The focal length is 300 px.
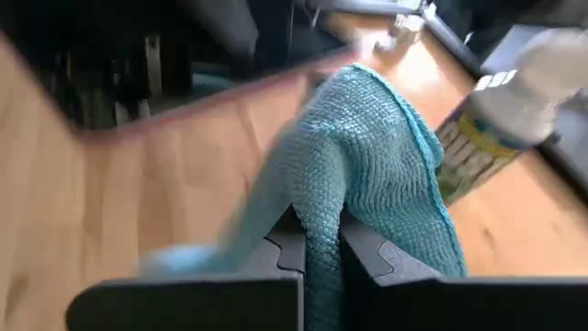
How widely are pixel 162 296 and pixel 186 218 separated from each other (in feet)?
0.918

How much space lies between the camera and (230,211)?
31.0cm

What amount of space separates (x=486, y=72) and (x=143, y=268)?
656mm

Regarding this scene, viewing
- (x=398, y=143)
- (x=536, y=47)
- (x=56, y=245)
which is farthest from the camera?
(x=56, y=245)

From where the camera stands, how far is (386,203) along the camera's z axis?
9.4cm

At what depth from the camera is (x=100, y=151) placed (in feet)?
1.046

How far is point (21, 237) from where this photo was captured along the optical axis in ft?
0.830

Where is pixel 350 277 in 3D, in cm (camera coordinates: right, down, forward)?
(1.3, 2.5, 6.7)

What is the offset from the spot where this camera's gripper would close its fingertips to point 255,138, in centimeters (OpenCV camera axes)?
(-5.9, -5.4, 26.6)

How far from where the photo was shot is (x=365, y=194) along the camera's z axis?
3.63 inches

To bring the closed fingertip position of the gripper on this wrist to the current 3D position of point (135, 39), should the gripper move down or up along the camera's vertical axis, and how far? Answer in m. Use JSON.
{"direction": "up", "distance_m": 0.088}

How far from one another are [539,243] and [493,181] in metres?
0.093

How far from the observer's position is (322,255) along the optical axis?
7.9 centimetres

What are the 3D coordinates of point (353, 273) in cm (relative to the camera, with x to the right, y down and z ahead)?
(1.3, 2.4, 6.6)

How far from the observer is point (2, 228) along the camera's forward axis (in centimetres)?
25.4

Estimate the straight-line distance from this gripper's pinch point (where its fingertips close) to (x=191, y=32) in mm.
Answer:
119

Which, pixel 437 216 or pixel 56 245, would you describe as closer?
pixel 437 216

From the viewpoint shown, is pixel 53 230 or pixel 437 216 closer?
pixel 437 216

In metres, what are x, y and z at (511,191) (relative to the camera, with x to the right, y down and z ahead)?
(0.306, 0.036, 0.414)

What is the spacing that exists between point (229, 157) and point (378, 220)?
277mm

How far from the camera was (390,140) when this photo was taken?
0.304 feet

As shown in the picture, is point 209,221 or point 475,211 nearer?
point 209,221

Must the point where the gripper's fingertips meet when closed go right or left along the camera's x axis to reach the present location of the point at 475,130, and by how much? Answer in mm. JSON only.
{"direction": "right", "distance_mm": 133}

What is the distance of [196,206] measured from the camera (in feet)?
1.004

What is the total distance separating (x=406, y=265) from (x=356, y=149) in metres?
0.038

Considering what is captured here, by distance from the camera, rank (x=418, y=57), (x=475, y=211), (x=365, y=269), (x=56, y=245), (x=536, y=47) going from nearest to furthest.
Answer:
(x=365, y=269), (x=536, y=47), (x=56, y=245), (x=475, y=211), (x=418, y=57)

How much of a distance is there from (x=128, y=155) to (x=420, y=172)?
12.54 inches
